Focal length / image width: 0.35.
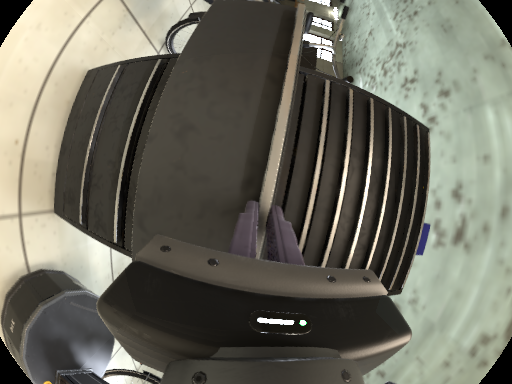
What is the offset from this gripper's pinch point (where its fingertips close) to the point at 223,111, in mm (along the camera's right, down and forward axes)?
(-44, -116, 4)

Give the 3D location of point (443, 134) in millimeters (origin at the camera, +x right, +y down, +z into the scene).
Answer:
(1945, -597, 1019)

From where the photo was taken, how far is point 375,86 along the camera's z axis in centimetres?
232.6

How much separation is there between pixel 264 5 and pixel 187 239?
39.2 cm

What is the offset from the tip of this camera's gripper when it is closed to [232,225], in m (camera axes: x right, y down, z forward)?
(-0.032, 0.014, 0.006)

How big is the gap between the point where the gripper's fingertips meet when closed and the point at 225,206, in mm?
41

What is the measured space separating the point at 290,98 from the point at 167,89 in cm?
15.8

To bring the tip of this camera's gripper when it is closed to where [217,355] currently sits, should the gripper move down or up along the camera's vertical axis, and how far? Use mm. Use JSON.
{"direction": "down", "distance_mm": 16}

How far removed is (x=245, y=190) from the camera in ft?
0.624

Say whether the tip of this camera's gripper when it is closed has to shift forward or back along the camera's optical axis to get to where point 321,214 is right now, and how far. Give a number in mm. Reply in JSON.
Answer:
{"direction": "forward", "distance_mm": 213}

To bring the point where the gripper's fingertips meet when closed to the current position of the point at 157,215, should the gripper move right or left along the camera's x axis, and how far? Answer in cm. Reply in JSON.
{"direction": "left", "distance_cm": 12.5}

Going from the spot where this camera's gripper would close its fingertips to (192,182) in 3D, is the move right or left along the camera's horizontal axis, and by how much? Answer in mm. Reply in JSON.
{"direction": "left", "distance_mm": 77}

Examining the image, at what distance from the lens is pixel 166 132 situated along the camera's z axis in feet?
0.615

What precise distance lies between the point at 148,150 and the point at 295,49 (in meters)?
0.223

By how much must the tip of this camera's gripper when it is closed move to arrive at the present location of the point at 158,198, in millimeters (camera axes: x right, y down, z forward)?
(-122, -15, 4)

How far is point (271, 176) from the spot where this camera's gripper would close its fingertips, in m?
0.041

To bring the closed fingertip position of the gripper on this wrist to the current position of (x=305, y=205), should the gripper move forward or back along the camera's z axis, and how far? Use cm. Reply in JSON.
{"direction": "forward", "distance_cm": 21.2}

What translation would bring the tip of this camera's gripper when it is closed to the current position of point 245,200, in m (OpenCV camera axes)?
(-0.018, -0.014, 0.006)

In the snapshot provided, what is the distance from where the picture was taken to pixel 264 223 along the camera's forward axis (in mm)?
170

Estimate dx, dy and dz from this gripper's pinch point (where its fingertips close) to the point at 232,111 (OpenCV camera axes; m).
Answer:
(-0.034, -0.115, 0.004)
